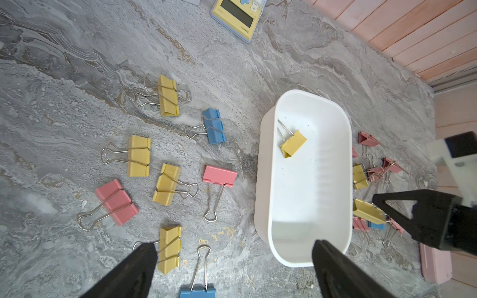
My fingers reach the yellow calculator once I move 0.6 centimetres to the right, 15.8 centimetres up and 29.8 centimetres forward.
The left/right displacement of the yellow binder clip near [138, 160] relative to the tool tip is 12.4 centimetres to the left.
In the left-right direction, the white storage box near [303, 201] is displaced from the claw by 13.3 centimetres to the right.
